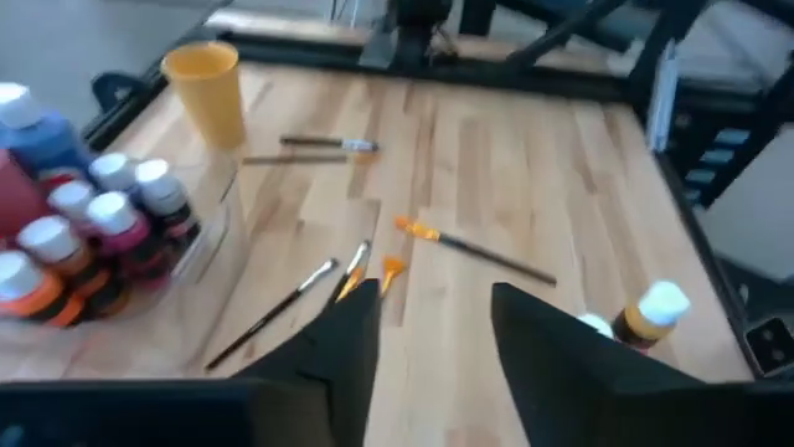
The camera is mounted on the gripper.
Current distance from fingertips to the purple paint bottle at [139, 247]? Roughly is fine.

0.33m

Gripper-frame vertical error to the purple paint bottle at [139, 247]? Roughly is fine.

down by 0.08m

